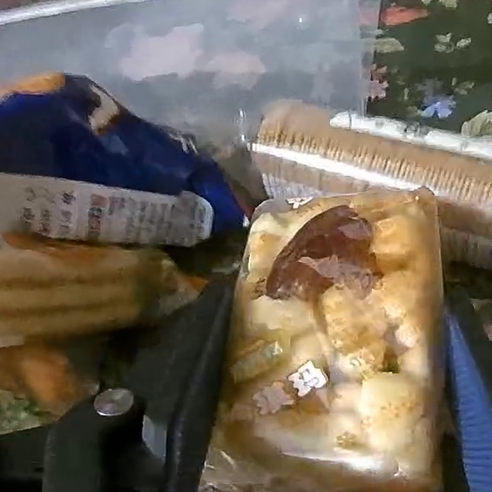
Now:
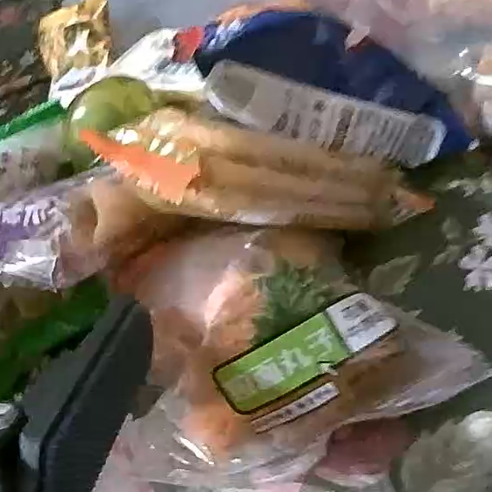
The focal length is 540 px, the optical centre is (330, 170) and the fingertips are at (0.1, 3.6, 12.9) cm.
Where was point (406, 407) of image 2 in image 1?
out of view
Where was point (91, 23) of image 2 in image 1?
out of view
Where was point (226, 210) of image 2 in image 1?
out of view
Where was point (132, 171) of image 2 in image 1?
out of view
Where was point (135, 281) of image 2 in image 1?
out of view
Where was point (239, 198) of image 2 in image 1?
out of view
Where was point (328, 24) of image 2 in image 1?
[74, 105]
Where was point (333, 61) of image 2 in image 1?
[75, 148]
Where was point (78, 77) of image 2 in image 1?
out of view
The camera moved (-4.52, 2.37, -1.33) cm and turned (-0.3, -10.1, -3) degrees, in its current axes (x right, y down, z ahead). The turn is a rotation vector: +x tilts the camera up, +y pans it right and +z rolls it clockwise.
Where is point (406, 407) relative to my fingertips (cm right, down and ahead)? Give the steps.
In image 1: out of view, so can't triangulate
Depth by eye ≈ 11.8 cm
Right of the camera ≈ 1.8 cm
Down from the camera ≈ 5.6 cm
From the fingertips = (right, down, depth) − fingertips = (1.8, 5.6, 11.8) − (0.1, 3.6, 12.9) = (1.7, 2.0, -1.1) cm
Is that point where the fingertips would close? maybe
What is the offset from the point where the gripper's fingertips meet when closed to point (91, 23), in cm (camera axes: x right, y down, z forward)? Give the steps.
In image 1: out of view, so can't triangulate
Depth by eye ≈ 25.6 cm
Right of the camera ≈ -12.5 cm
Down from the camera ≈ -7.8 cm
From the fingertips = (right, down, depth) − fingertips = (-12.5, -7.8, 25.6) − (0.1, 3.6, 12.9) = (-12.6, -11.4, 12.7) cm
Is that point where the fingertips would close? no
